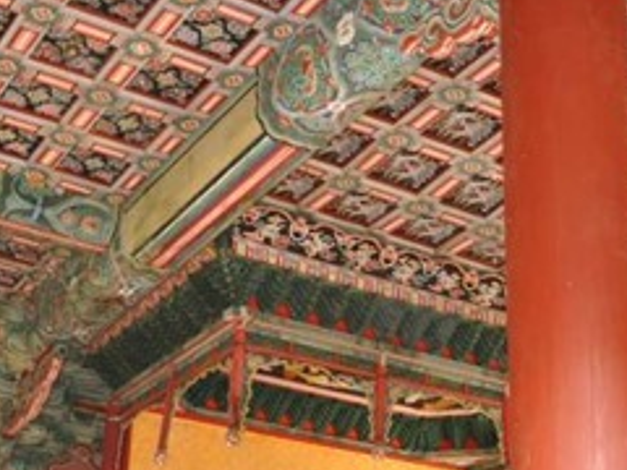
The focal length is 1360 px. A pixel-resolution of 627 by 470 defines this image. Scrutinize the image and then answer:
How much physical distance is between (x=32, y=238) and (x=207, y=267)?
724 mm

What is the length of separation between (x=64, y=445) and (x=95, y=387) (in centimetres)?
35

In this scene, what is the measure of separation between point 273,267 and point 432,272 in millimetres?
792

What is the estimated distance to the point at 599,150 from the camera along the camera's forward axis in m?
2.93

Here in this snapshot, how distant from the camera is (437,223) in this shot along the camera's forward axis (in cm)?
591

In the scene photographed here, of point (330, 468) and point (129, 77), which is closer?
point (129, 77)

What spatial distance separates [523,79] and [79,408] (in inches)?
184

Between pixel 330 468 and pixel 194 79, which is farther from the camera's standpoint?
pixel 330 468

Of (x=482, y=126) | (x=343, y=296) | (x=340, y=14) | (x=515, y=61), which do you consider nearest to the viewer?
(x=515, y=61)

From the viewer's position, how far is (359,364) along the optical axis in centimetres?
620

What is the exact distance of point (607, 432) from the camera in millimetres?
2643

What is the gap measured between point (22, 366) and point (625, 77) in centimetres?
445

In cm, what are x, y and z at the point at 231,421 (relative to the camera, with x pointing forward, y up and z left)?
(577, -78, 34)

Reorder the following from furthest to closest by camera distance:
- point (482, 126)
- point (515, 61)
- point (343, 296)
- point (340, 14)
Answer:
point (343, 296), point (482, 126), point (340, 14), point (515, 61)

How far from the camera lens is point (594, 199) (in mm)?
2878

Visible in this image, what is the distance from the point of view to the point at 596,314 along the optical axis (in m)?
2.76

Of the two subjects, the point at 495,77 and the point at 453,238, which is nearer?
the point at 495,77

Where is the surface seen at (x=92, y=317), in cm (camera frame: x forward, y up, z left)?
(623, -37, 97)

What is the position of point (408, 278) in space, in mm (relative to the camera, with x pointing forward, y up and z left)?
(6239, -197, -436)

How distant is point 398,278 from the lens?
20.4 ft

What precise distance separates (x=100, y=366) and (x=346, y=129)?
2149mm

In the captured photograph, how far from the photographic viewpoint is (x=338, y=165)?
18.1ft

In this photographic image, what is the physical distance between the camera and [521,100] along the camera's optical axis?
309cm
